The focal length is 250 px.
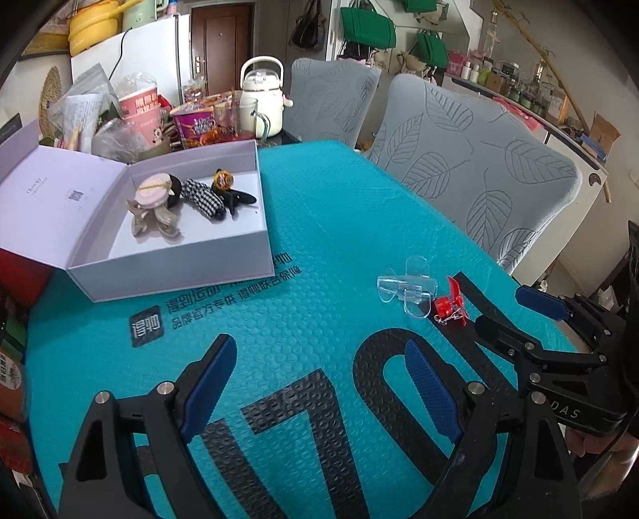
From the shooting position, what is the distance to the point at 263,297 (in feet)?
0.716

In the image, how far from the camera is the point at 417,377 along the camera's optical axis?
0.094 m

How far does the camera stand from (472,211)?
37.9 centimetres

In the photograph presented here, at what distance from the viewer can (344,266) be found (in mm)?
249

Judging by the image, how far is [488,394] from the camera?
0.062m

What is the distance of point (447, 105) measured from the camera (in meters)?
0.369

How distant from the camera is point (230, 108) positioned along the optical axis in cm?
34.0

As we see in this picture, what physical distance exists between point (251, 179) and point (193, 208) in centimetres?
10.0

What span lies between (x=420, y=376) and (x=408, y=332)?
11.9 centimetres

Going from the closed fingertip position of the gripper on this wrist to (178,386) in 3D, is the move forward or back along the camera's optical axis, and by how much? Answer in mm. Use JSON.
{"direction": "back", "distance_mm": 61}

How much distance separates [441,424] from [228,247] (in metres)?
0.189

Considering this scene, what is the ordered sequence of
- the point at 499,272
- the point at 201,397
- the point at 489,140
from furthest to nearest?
the point at 489,140
the point at 499,272
the point at 201,397

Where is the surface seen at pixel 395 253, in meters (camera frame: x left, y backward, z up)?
(-0.088, -0.267, 0.019)

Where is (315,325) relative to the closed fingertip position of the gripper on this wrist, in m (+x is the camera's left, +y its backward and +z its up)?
(0.002, -0.073, -0.012)

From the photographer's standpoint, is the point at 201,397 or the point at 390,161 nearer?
the point at 201,397

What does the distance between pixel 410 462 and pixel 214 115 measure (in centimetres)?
54.5

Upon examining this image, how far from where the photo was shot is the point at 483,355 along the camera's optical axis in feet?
0.618

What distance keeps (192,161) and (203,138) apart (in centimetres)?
14.8

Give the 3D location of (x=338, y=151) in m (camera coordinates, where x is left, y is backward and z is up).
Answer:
(-0.036, -0.407, 0.214)

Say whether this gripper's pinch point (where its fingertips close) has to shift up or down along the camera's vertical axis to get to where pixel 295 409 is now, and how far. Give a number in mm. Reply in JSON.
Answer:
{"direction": "down", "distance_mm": 67}

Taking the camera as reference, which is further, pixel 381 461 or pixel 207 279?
pixel 207 279

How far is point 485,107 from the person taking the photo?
1.085 feet

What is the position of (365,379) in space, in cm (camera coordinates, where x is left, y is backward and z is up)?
(-3.7, -17.6, -8.5)

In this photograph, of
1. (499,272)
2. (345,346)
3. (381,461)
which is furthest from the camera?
(499,272)

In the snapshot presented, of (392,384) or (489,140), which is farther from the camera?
(489,140)

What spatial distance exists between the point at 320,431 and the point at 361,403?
1.45 inches

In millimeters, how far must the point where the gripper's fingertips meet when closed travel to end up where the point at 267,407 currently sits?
79
